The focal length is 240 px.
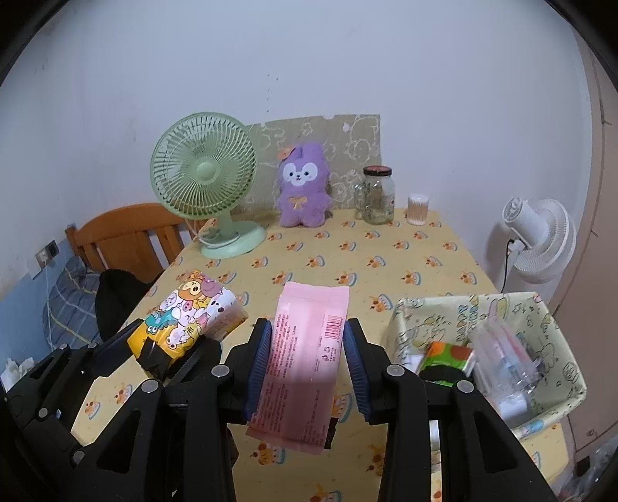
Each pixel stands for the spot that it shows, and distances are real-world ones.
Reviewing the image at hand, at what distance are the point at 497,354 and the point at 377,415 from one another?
190 mm

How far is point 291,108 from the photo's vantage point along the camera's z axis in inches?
21.00

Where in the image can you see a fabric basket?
[556,370]

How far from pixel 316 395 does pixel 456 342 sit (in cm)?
21.1

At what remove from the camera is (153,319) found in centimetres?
12.4

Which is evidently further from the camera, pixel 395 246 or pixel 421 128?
pixel 421 128

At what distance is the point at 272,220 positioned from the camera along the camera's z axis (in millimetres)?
660

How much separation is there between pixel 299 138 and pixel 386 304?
488 millimetres

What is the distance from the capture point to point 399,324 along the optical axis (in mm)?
192

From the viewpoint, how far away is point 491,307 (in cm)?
19.8

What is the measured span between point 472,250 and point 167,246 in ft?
3.682

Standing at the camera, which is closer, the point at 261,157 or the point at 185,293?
the point at 185,293

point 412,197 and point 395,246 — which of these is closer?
point 395,246

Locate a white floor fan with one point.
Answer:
[540, 235]

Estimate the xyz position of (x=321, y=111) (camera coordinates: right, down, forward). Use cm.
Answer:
(3.7, -40.7, 53.4)

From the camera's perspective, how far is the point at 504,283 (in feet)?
1.928

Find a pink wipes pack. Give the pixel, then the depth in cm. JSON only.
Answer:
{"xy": [307, 347], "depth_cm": 11.2}

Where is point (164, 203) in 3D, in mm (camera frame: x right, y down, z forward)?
(-276, -121, 390)

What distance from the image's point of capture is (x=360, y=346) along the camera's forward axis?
0.307 ft

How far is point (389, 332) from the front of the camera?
0.227 meters
